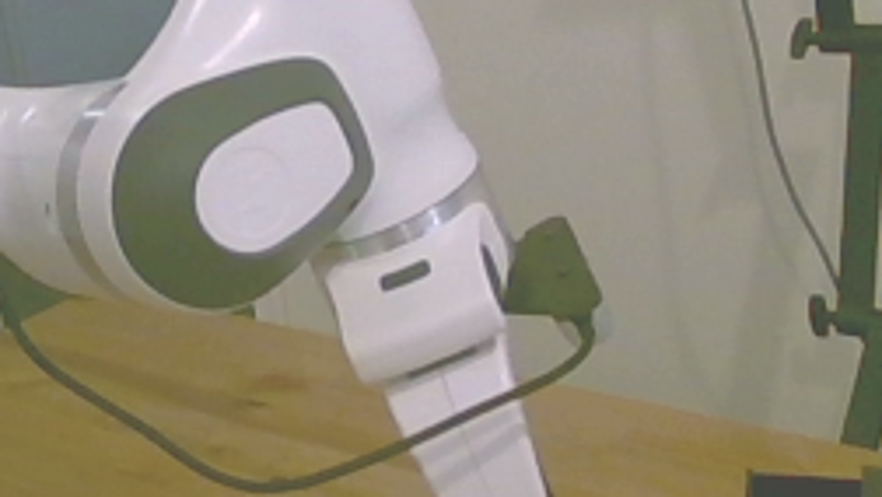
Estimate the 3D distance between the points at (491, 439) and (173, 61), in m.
0.19
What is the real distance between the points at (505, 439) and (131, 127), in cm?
18.7
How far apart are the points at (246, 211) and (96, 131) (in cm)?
6.7
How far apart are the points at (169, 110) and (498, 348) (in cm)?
16.0
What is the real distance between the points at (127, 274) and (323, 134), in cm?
9.1
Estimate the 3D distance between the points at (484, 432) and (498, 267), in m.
0.07
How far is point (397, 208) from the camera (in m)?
0.57
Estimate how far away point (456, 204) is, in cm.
57.6
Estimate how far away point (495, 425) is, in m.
0.53
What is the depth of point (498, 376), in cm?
53.4
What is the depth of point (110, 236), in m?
0.51
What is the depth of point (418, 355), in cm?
53.6
